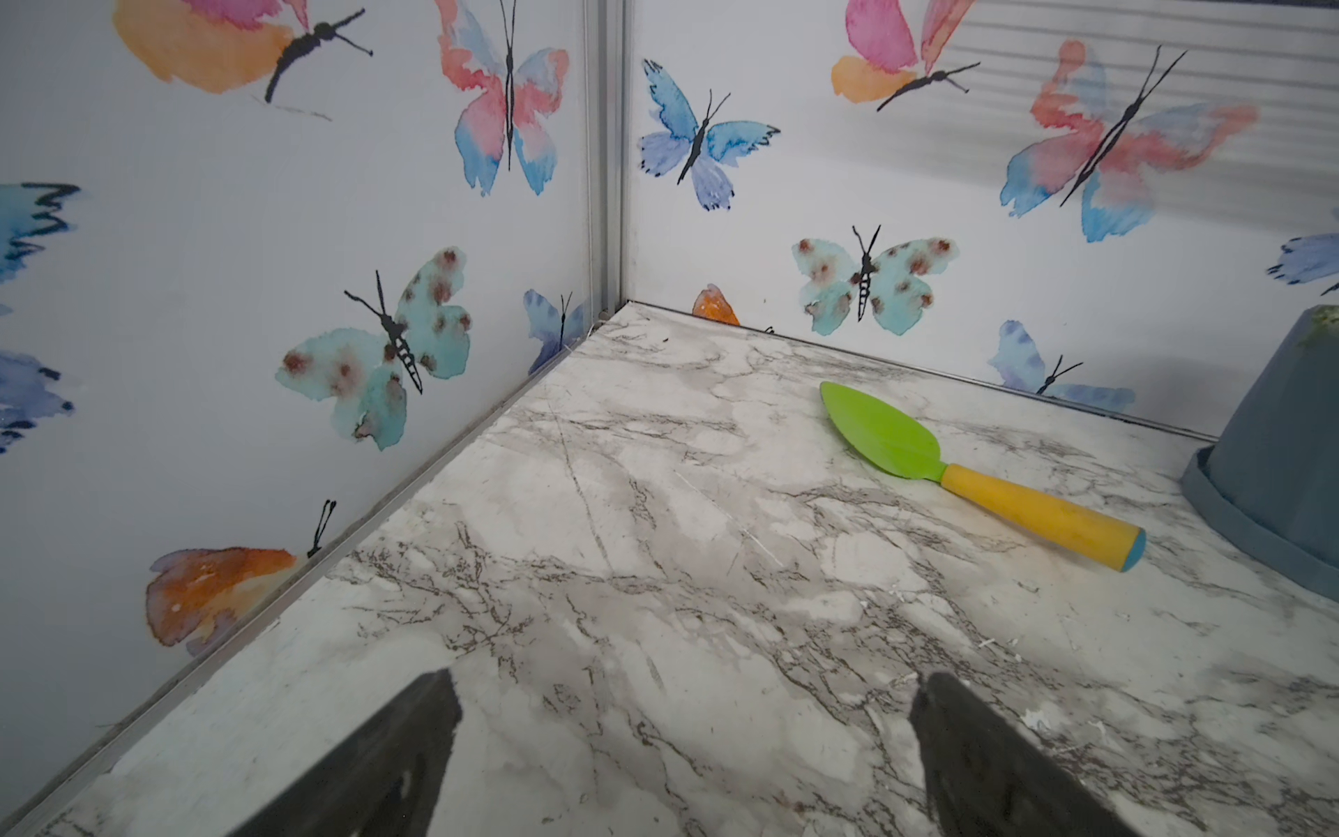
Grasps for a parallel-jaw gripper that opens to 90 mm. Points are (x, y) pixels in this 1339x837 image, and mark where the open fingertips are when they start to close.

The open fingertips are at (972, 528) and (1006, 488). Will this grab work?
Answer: Yes

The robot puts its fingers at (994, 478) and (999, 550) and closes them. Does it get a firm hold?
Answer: Yes

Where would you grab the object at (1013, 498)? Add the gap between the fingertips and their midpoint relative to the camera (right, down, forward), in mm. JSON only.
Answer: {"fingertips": [[941, 508], [963, 461]], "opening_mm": 60, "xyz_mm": [190, 36, 322]}

